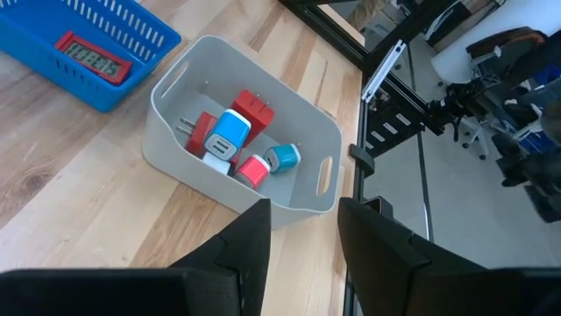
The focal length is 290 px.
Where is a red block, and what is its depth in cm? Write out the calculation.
Location: (248, 105)
Edge pixels: (233, 103), (261, 132)
Size in pixels = sqrt((261 - 233)^2 + (132 - 103)^2) = 40 px
Actual size ≈ 4.5 cm
Depth = focal length * actual size / size in pixels = 290 * 4.5 / 40 = 32.6 cm
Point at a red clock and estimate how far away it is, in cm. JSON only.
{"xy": [111, 67], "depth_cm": 29.5}
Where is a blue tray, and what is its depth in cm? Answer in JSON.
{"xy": [114, 23], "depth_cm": 31.0}
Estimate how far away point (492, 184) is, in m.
3.435
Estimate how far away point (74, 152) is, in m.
0.250
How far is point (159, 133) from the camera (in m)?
0.237
